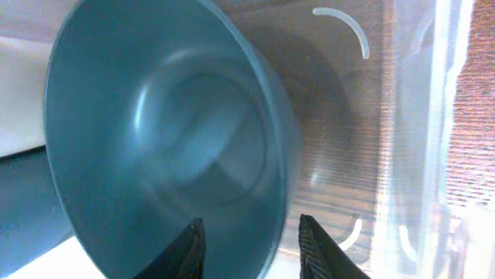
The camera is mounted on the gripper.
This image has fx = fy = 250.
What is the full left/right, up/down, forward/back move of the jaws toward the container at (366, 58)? Right: 6.3cm, then up: 5.5cm, then forward: 6.3cm.
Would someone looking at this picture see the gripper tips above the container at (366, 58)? No.
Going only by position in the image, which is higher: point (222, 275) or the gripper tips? The gripper tips.
